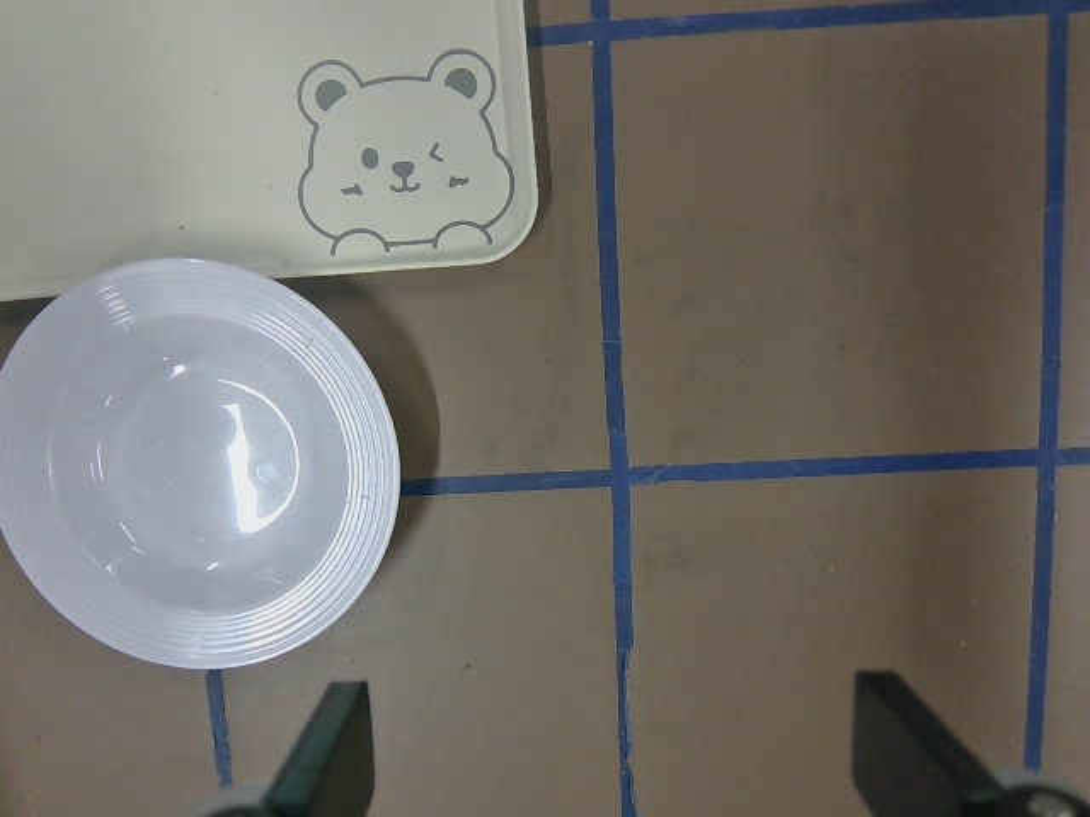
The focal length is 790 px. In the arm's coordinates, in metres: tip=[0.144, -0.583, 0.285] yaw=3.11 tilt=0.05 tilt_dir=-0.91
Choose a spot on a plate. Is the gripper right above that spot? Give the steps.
Plate: at (186, 462)
Where the gripper would land: (586, 472)
Offset right in the image: about -0.225 m
Offset up in the image: about 0.010 m
Image right, in the arm's axes = (cos(yaw), sin(yaw)) = (cos(3.11), sin(3.11)) = (-1.000, 0.032)
Image up, in the arm's axes = (-sin(yaw), cos(yaw)) = (-0.032, -1.000)
Move = offset right * image right + offset up * image up = -0.225 * (-1.000, 0.032) + 0.010 * (-0.032, -1.000) = (0.225, -0.017) m
New position = tip + move = (0.144, -0.583) + (0.225, -0.017) = (0.369, -0.600) m
Length of the move = sqrt(0.225^2 + (-0.017)^2) = 0.226 m
Lined up (within 0.02 m)? 0.226 >= 0.02, so no
